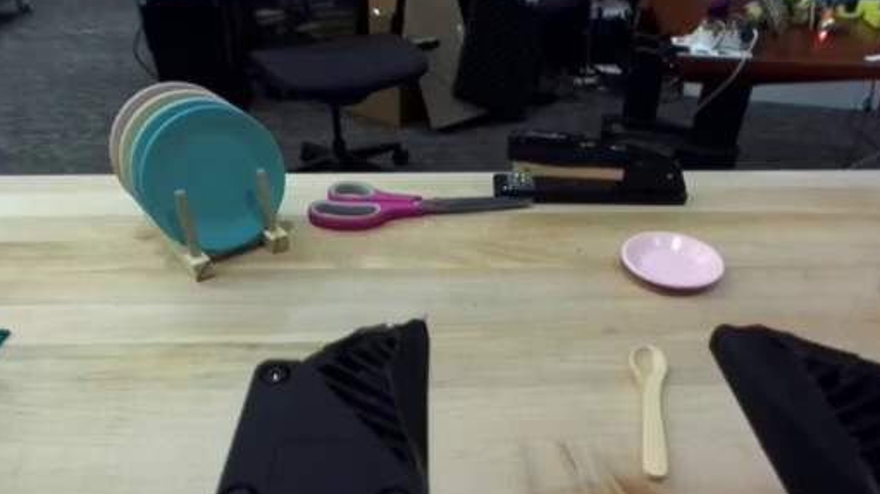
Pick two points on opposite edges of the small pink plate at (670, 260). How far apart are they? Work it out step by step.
Physical size ~ 7.9 cm
Opposite edges: (622, 247), (722, 272)
Size in pixels = sqrt((722 - 622)**2 + (272 - 247)**2) = 103 px
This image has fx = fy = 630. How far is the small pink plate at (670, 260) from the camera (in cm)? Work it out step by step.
Depth = focal length * physical size / size in pixels = 630 * 7.9 / 103 = 48.3 cm
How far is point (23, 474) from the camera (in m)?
0.36
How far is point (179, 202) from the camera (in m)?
0.47
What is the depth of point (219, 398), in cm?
40.3
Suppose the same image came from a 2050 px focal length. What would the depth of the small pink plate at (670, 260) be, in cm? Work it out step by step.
Depth = focal length * physical size / size in pixels = 2050 * 7.9 / 103 = 157.2 cm
